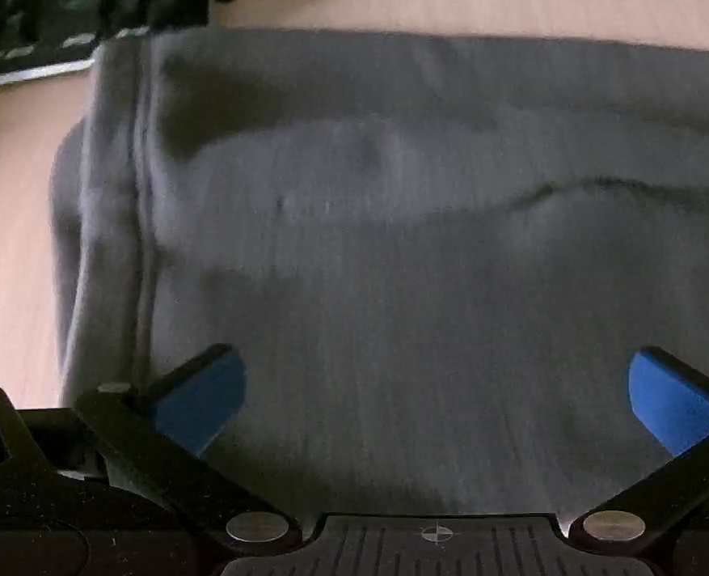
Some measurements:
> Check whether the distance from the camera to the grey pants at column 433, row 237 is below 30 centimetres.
Yes
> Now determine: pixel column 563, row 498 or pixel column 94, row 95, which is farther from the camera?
Pixel column 94, row 95
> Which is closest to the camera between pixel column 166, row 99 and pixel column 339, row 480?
Pixel column 339, row 480
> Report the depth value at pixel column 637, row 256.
19.9 centimetres
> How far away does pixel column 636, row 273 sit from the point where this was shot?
19.8 centimetres
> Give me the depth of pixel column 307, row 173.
20.1 centimetres
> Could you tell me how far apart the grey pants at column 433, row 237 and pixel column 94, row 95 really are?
13.7 centimetres
